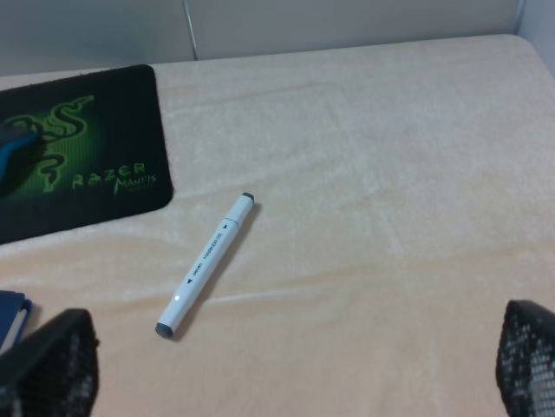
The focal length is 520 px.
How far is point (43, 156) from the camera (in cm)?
52.7
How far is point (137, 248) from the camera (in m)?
0.460
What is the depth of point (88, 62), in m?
0.622
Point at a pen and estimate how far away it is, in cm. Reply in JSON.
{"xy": [184, 297], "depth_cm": 40.6}
